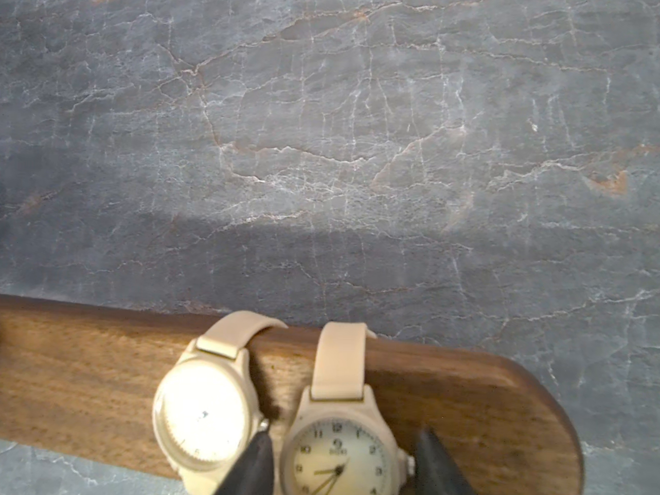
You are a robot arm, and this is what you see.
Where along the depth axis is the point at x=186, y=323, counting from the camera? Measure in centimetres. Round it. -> 12 cm
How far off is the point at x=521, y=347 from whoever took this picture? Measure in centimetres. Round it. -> 17 cm
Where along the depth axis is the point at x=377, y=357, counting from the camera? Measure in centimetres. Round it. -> 9 cm
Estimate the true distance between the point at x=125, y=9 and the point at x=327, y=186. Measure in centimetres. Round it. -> 23 cm
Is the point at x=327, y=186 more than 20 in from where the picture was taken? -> no
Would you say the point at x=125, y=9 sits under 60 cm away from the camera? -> yes
